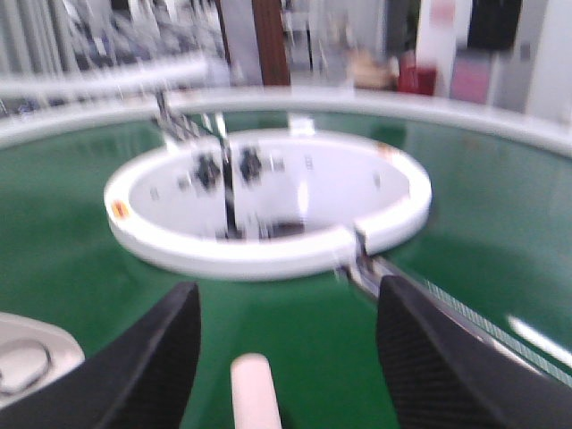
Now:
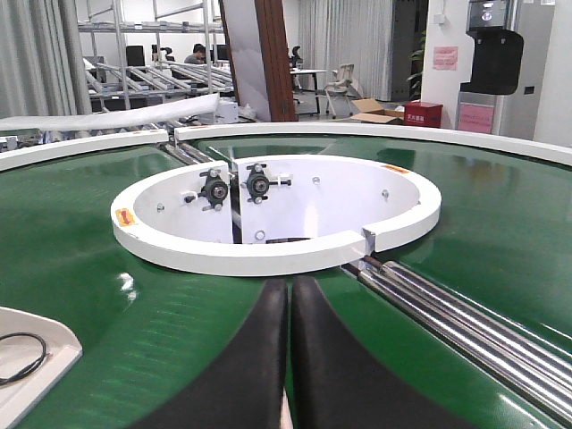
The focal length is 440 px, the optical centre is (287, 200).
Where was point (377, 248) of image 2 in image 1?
[368, 249]
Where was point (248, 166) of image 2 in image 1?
[242, 151]
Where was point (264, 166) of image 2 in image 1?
[257, 151]
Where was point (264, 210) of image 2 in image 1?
[257, 190]
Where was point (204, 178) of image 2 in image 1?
[197, 163]
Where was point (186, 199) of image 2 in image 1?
[180, 185]
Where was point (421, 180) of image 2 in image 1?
[412, 170]
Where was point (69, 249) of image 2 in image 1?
[67, 243]
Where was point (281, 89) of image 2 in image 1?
[272, 49]
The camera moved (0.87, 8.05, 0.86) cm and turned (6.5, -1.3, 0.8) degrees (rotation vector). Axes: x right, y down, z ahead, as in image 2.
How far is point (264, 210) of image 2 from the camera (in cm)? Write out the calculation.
In image 1: (257, 190)
Lens distortion: small
With the camera's turn undone = (257, 190) rotated by (-6.5, 1.3, -0.8) degrees = (267, 240)
Parallax in y = 240 - 210 = 30 px
Pixels from centre = 240 - 200 = 40 px
Depth = (focal length * move down - pixels from centre * move ahead) / parallax = (440 * 8.05 - 40 * 0.86) / 30 = (3542 - 34.4) / 30 = 3507.6 / 30 = 116.9 cm
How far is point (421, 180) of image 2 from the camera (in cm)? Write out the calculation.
In image 1: (412, 170)
Lens distortion: small
With the camera's turn undone = (412, 170) rotated by (-6.5, 1.3, -0.8) degrees = (423, 218)
Parallax in y = 218 - 180 = 38 px
Pixels from centre = 218 - 200 = 18 px
Depth = (focal length * move down - pixels from centre * move ahead) / parallax = (440 * 8.05 - 18 * 0.86) / 38 = (3542 - 15.48) / 38 = 3526.52 / 38 = 92.8 cm
